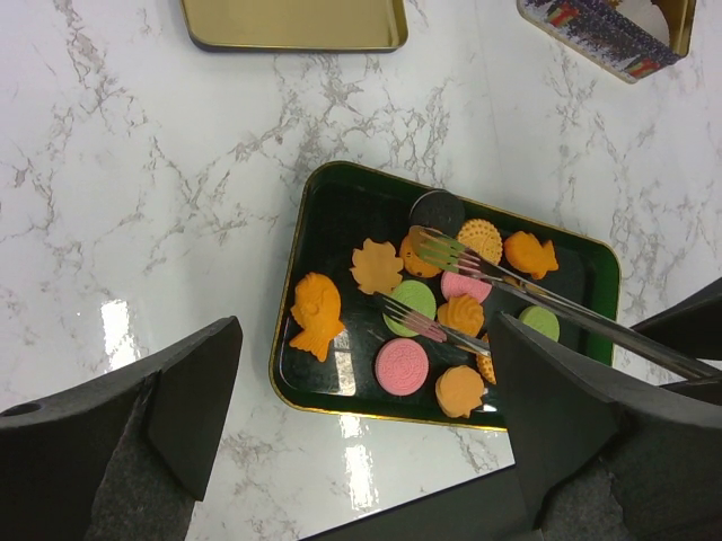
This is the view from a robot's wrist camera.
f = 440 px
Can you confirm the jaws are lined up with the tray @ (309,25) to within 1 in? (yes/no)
No.

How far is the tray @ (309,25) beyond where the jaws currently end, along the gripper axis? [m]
0.290 m.

